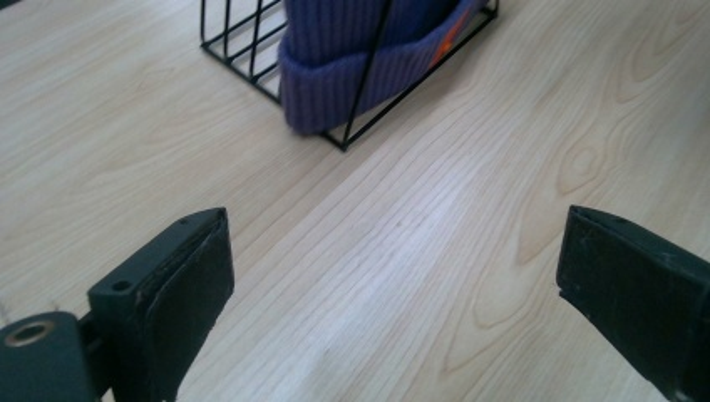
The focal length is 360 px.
- Find the beanie and give the pixel.
= (352, 57)
